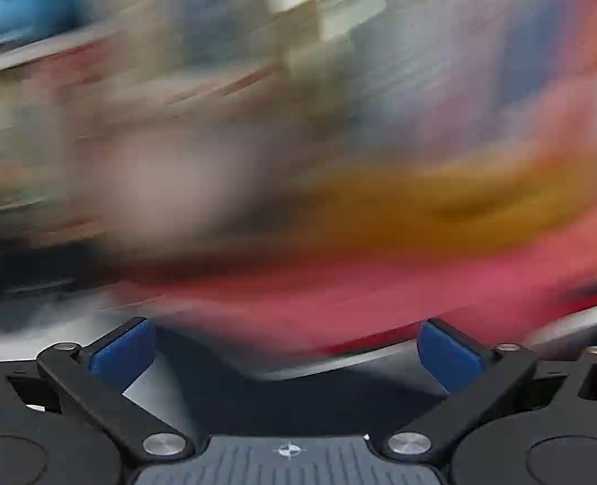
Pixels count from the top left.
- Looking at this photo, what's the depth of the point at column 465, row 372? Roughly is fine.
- 10 centimeters.
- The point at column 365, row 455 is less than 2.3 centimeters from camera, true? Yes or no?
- No.
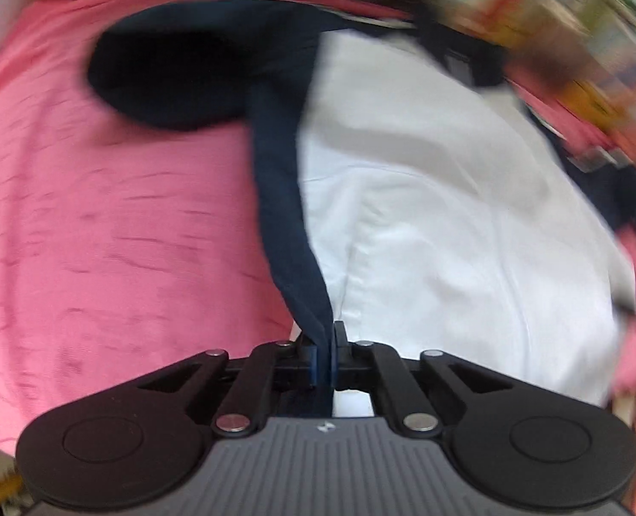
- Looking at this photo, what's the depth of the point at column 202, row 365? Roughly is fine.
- 9 centimeters.
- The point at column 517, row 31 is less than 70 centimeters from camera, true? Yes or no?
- Yes.
